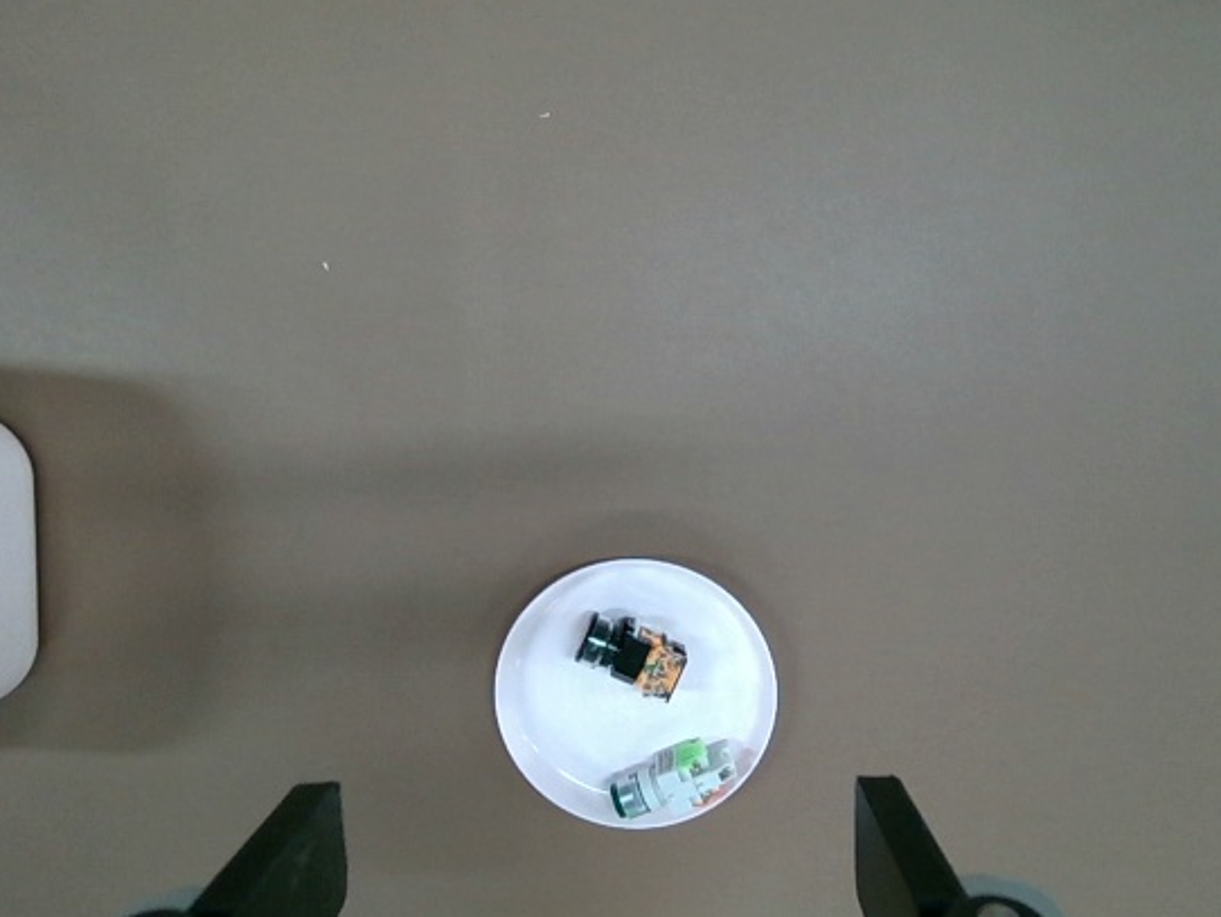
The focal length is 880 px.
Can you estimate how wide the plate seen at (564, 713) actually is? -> Maybe 0.185 m.
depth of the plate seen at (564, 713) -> About 0.586 m.
